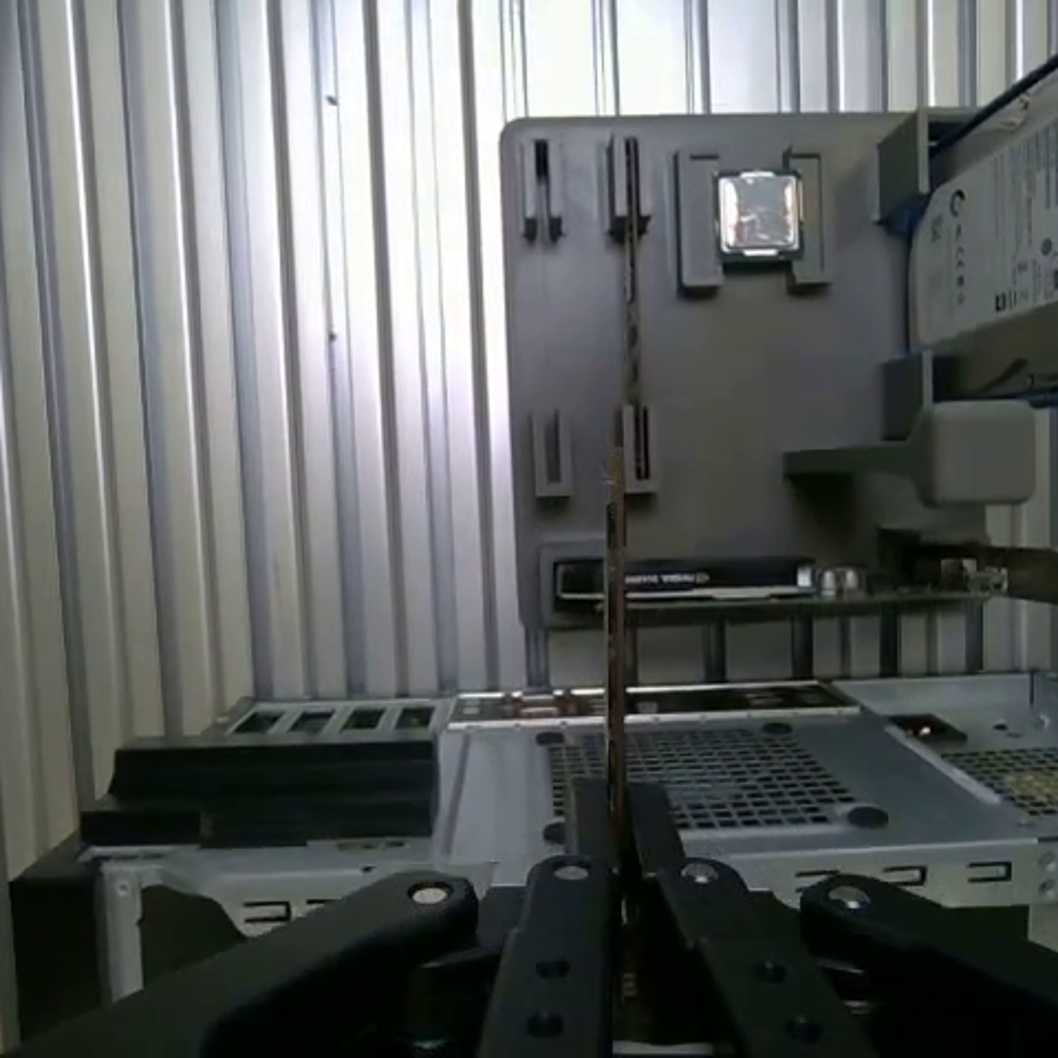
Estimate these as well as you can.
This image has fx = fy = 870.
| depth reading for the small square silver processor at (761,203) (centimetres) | 35.3 |
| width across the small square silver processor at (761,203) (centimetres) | 3.4 |
